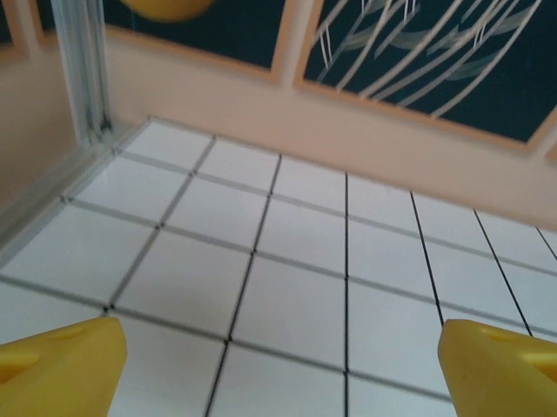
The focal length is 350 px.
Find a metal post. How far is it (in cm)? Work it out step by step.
Location: (83, 69)
Edges: (64, 74), (105, 68)
Size in pixels = √((105 − 64)² + (74 − 68)²) = 41 px
Actual size ≈ 5.2 cm
Distance from the camera = focal length × actual size ÷ size in pixels = 350 × 5.2 ÷ 41 = 44.4 cm
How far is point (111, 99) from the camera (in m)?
0.496
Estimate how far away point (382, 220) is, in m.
0.444
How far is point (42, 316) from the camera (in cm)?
25.9
